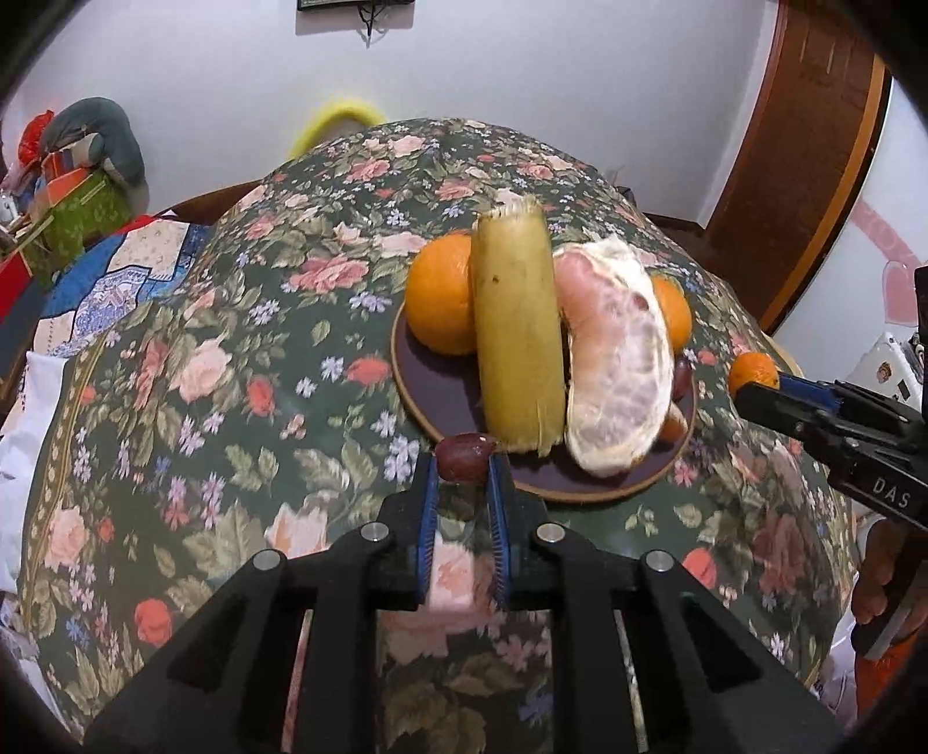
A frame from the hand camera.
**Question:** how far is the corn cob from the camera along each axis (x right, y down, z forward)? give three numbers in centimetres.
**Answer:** (2.0, -1.8, 14.3)

